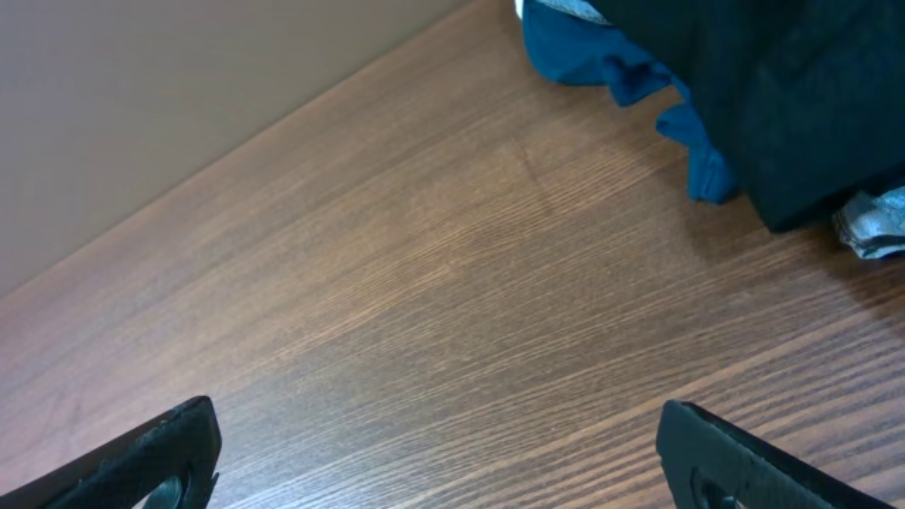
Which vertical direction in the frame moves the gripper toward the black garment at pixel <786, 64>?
up
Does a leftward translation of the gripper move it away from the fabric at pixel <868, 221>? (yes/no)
Yes.
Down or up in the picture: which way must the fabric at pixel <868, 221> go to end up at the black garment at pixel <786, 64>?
up
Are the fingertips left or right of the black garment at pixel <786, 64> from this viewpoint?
left
